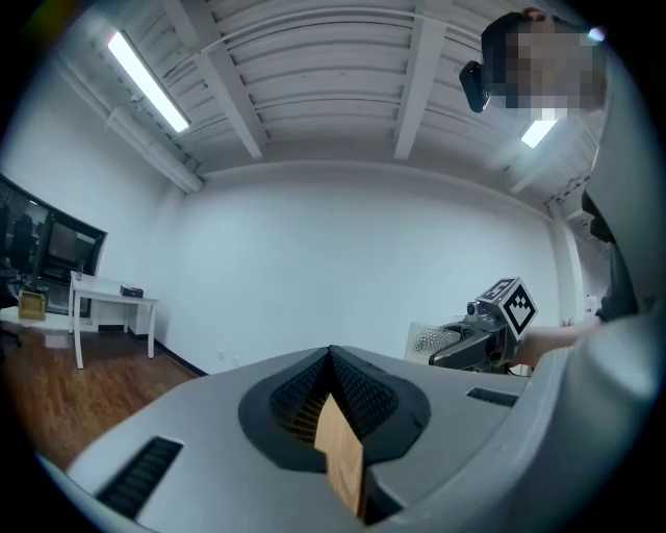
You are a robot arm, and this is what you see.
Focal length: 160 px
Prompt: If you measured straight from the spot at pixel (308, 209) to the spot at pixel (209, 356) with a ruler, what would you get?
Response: The spot at pixel (308, 209) and the spot at pixel (209, 356) sit about 1.78 metres from each other.

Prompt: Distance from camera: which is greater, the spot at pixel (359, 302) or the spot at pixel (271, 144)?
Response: Checking the spot at pixel (359, 302) against the spot at pixel (271, 144), the farther from the camera turns out to be the spot at pixel (271, 144).

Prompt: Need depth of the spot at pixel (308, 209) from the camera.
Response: The range from the camera to the spot at pixel (308, 209) is 1.47 metres.

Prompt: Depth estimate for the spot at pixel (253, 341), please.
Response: From the lens, the spot at pixel (253, 341) is about 1.19 metres away.

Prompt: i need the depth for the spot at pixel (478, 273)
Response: In camera coordinates, the spot at pixel (478, 273) has a depth of 1.11 metres.

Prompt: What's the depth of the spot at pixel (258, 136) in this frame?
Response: Relative to the camera, the spot at pixel (258, 136) sits at a depth of 1.26 metres.

